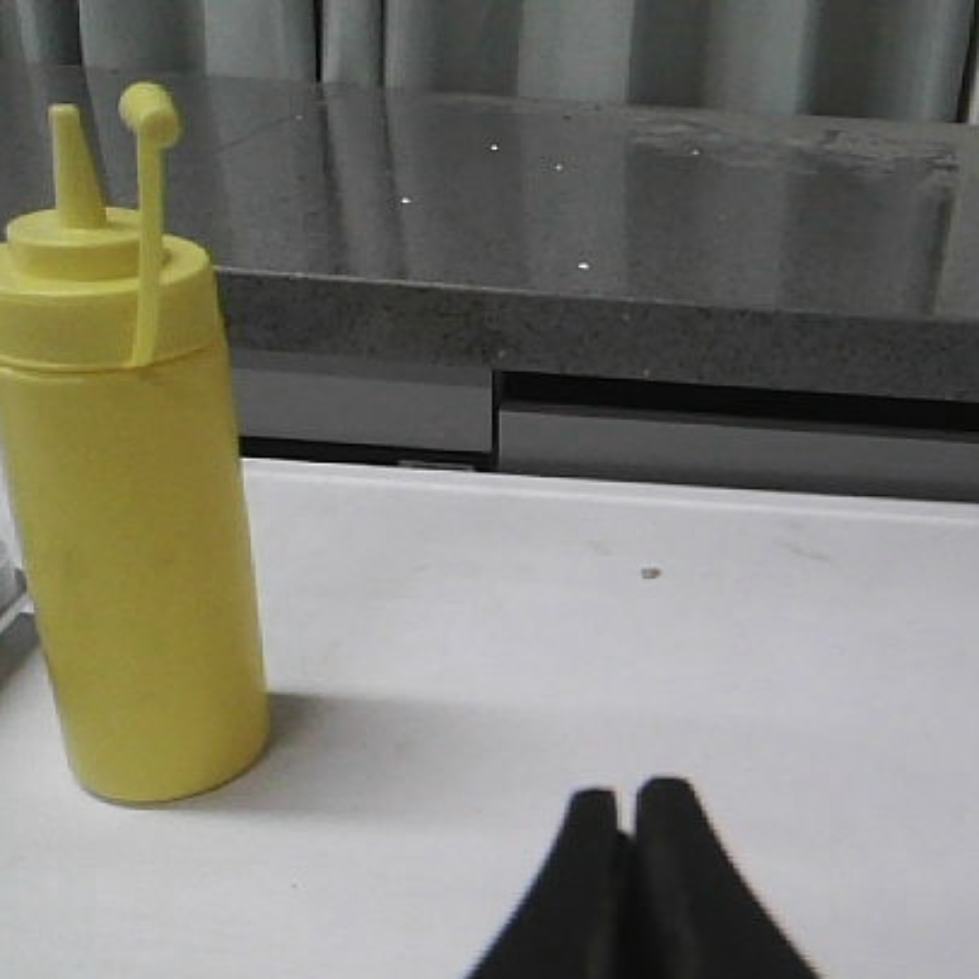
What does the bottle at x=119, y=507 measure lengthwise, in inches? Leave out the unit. 7.8
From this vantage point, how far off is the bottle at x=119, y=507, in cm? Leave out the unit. 31.8
